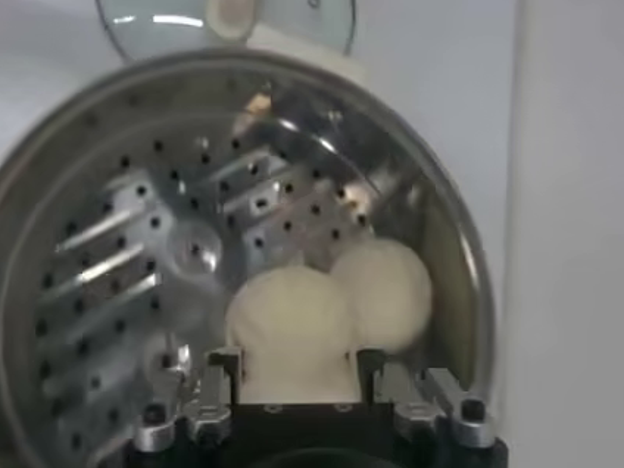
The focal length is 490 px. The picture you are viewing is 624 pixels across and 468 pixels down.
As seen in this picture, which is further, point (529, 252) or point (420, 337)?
point (529, 252)

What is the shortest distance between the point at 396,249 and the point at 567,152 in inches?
13.10

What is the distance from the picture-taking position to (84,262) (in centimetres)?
29.1

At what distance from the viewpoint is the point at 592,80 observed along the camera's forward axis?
0.560 m

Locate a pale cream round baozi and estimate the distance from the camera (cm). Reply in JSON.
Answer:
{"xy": [290, 328], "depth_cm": 23.0}

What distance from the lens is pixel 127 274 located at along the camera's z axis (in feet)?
0.975

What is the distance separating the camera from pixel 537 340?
0.508m

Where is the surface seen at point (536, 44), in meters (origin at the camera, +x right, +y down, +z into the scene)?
(0.258, -0.218, 0.586)

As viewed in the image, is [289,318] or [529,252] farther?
[529,252]

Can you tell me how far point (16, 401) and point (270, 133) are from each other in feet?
0.751

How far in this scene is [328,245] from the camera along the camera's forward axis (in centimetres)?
34.5

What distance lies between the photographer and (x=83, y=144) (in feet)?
0.926

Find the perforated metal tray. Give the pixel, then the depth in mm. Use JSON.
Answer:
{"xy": [131, 286], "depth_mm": 297}

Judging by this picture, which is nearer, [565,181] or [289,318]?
[289,318]

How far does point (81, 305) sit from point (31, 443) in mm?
80

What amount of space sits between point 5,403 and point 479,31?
1.932ft

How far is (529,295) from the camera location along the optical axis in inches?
20.37

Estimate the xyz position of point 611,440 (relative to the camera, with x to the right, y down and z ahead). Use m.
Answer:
(0.287, 0.199, 0.483)

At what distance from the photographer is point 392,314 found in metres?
0.310
